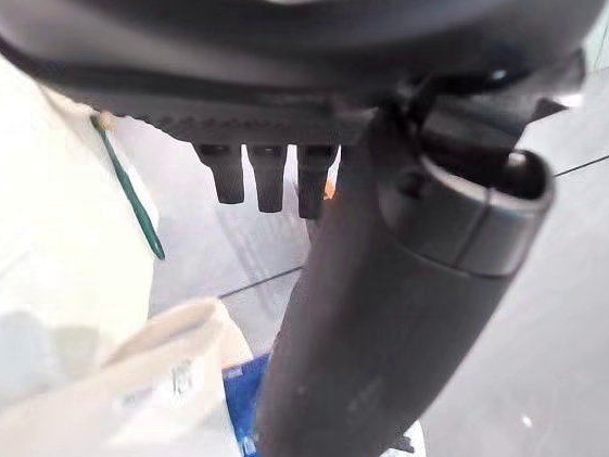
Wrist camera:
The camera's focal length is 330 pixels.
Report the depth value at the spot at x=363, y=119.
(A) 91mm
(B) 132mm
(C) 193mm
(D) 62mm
(D)
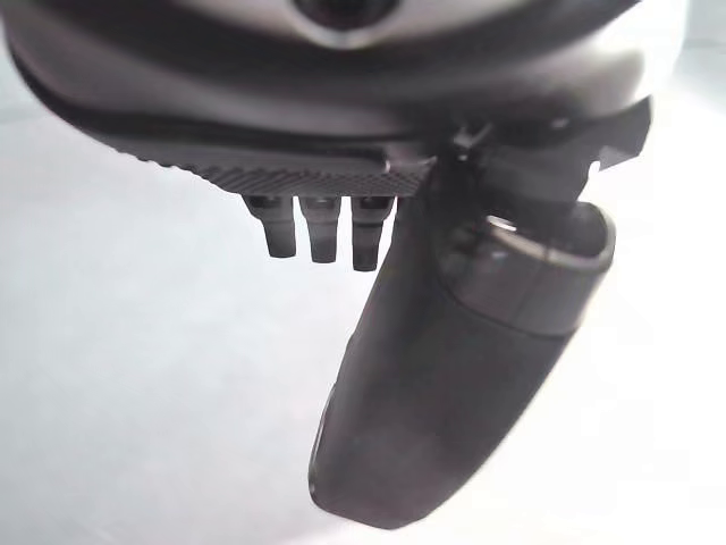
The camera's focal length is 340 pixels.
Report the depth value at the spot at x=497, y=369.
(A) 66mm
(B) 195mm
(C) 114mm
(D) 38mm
(A)
